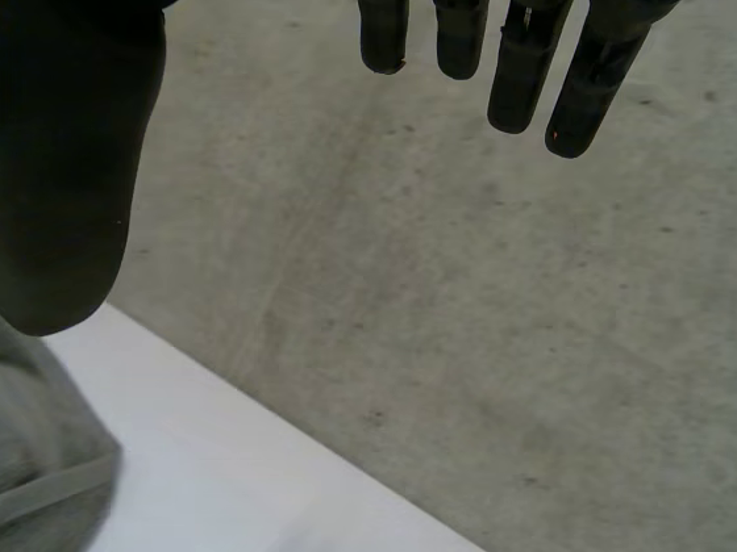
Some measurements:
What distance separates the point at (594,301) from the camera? 0.613m.
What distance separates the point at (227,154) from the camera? 0.726m.
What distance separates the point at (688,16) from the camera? 0.568m.
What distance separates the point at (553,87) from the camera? 0.609m.
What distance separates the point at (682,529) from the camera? 0.602m.
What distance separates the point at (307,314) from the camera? 0.709m.
